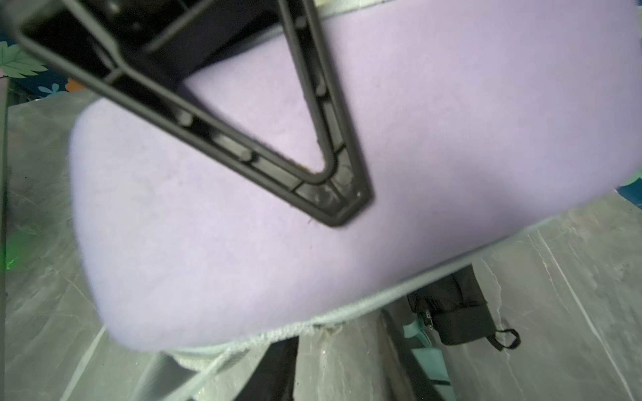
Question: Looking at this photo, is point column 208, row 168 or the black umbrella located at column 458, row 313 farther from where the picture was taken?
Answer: the black umbrella located at column 458, row 313

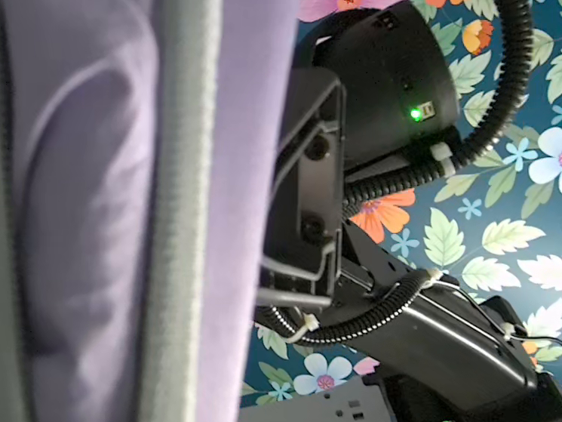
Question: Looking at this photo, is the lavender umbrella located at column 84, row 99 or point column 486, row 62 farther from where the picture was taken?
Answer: point column 486, row 62

